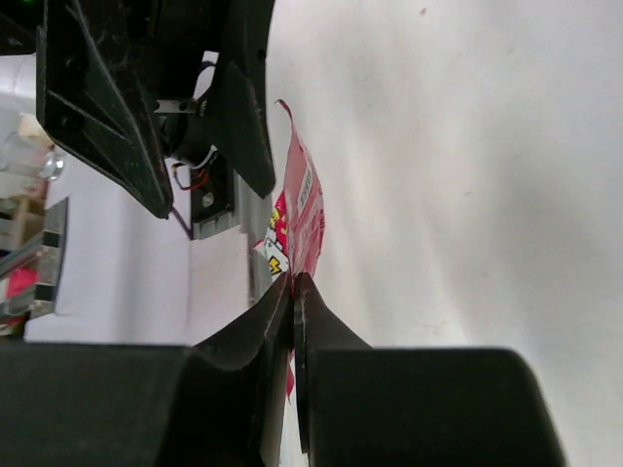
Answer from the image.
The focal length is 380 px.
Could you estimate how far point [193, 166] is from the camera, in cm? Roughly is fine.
Roughly 51 centimeters from the viewpoint.
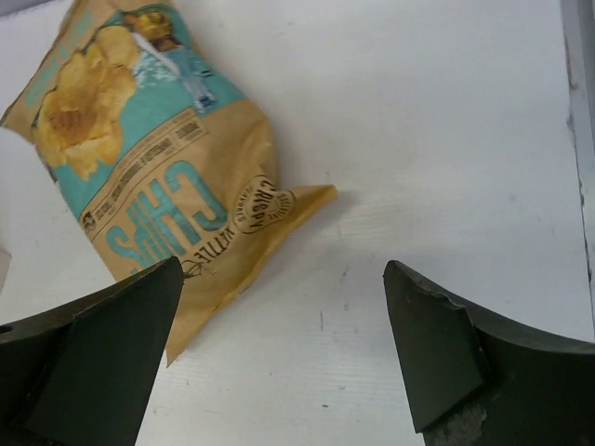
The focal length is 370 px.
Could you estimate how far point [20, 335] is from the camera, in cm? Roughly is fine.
Roughly 7 centimeters from the viewpoint.
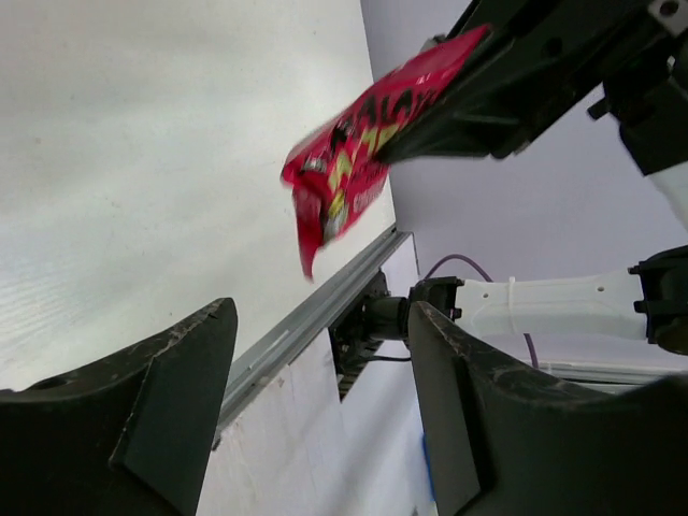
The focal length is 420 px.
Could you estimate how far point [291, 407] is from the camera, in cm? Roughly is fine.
Roughly 44 centimeters from the viewpoint.
